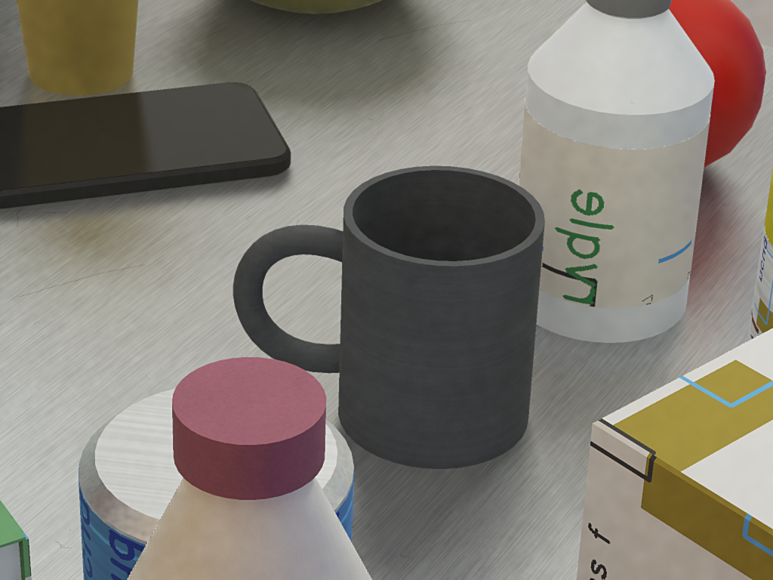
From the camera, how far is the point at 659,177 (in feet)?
2.47

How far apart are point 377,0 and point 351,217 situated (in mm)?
331

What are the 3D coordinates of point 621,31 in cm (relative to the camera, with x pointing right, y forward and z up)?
(8.1, 74.1, 8.9)

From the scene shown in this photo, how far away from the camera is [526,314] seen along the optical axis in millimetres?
704

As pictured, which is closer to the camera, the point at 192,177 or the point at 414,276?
the point at 414,276

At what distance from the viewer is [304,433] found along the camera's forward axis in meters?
0.41

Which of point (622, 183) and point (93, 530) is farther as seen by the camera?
point (622, 183)

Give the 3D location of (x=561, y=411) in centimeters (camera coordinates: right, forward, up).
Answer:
(6.1, 74.9, -4.2)

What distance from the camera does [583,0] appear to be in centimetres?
104.6

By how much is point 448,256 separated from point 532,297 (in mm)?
52

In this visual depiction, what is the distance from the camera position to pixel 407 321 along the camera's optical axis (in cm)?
68.9

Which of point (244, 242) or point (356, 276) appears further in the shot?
point (244, 242)

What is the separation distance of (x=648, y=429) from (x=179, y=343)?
34.6 cm

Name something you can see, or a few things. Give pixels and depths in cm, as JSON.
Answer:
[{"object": "mug", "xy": [419, 319], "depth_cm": 68.7}]

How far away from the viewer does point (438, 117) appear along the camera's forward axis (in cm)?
93.6

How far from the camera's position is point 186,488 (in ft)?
1.39

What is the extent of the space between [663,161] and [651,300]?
0.06 m

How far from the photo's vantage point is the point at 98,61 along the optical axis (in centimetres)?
93.4
